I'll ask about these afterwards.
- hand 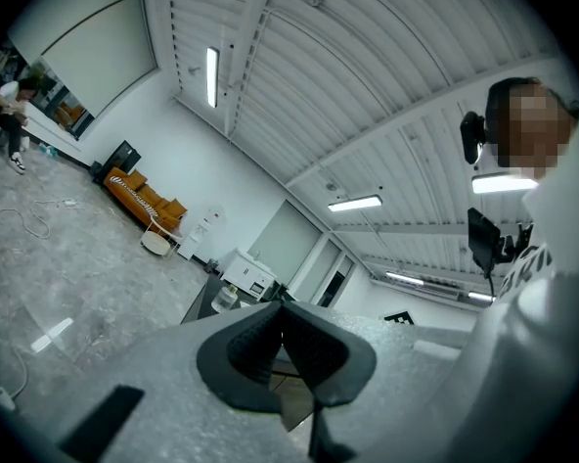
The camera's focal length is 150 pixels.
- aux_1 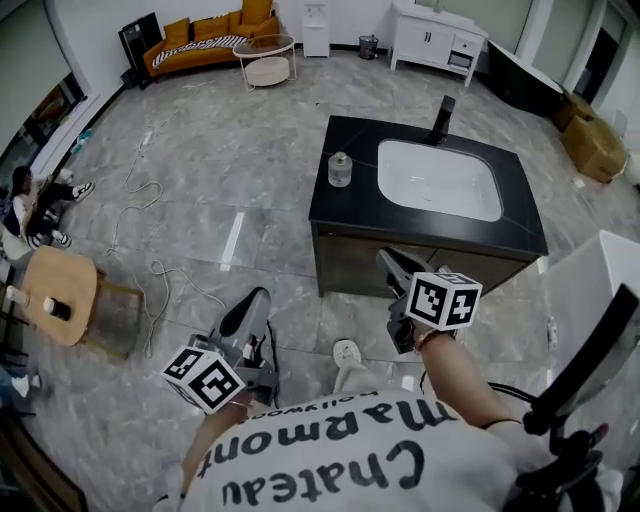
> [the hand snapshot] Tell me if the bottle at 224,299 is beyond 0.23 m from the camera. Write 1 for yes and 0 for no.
1
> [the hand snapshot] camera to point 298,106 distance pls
Approximately 1.71 m
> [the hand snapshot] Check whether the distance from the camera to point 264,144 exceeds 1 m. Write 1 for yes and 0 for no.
1
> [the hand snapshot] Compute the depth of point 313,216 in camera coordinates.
Approximately 4.24 m
